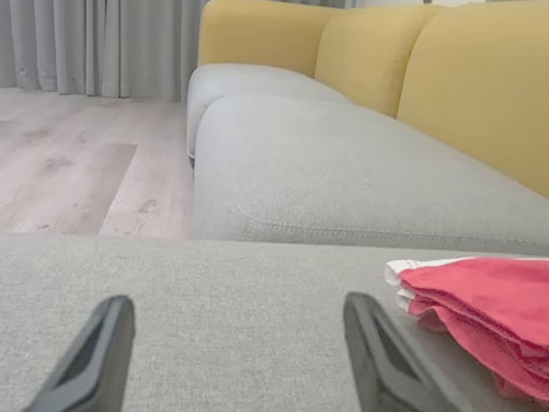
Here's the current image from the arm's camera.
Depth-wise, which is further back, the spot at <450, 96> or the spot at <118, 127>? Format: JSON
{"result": "spot at <118, 127>"}
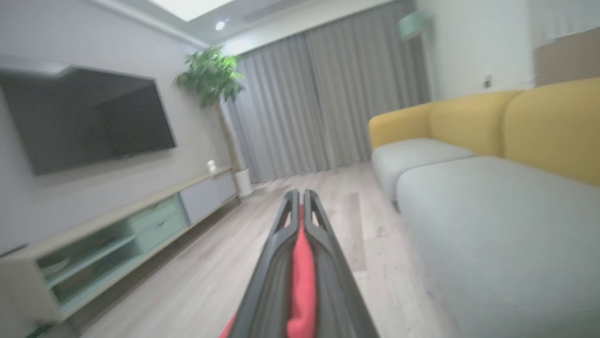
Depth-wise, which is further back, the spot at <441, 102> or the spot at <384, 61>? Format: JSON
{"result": "spot at <384, 61>"}
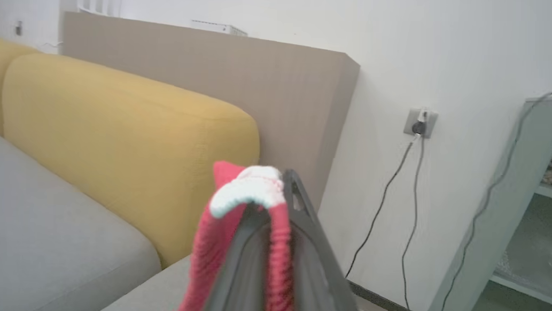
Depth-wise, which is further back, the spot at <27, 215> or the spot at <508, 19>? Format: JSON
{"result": "spot at <508, 19>"}
